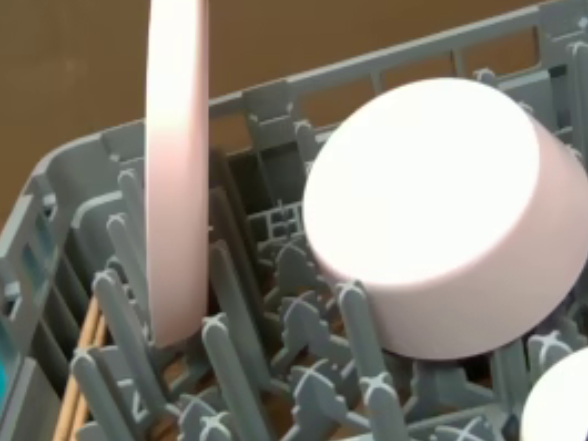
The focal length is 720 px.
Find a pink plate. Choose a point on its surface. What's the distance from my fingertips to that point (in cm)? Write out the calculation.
Where the fingertips would meet: at (236, 432), depth ≈ 9.5 cm
Pink plate: at (178, 52), depth ≈ 27.2 cm
Forward = object depth - fingertip depth = 27.2 - 9.5 = 17.7 cm
Right of the fingertips ≈ -2.2 cm
Down from the fingertips ≈ -7.9 cm
Distance = sqrt(forward^2 + right^2 + down^2) = sqrt(17.7^2 + (-2.2)^2 + (-7.9)^2) = 19.5 cm
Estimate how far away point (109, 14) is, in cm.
58.0
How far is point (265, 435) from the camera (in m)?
0.288
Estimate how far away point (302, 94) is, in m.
0.447
